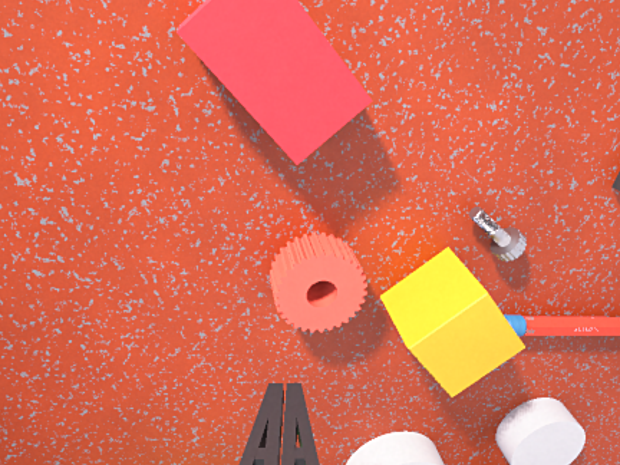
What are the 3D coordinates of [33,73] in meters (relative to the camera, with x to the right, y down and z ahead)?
(-0.086, -0.049, 0.164)

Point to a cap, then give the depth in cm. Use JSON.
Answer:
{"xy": [540, 438], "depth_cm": 26.7}

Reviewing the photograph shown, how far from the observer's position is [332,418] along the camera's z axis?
256 millimetres

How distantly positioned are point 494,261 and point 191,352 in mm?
139

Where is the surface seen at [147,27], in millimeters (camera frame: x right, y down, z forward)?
(-51, -64, 163)

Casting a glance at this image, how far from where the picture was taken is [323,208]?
203 millimetres

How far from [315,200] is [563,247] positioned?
121 mm

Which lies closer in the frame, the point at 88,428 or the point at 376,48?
the point at 376,48

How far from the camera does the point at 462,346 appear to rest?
0.655 ft

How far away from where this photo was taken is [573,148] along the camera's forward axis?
0.692ft

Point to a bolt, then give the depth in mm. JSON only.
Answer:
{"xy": [501, 240], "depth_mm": 213}

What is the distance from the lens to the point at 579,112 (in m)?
0.204

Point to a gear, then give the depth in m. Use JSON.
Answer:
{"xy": [322, 297], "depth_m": 0.208}

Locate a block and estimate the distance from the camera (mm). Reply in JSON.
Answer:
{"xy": [451, 323], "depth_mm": 193}

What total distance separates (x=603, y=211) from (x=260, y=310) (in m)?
0.159

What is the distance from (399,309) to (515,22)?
0.385 feet

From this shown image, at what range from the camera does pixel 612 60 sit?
0.196 m

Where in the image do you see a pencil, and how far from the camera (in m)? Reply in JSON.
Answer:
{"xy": [583, 326], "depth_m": 0.246}

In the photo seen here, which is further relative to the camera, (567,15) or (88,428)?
(88,428)

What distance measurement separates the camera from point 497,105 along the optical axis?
0.196 m

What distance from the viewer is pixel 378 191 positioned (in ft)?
0.668
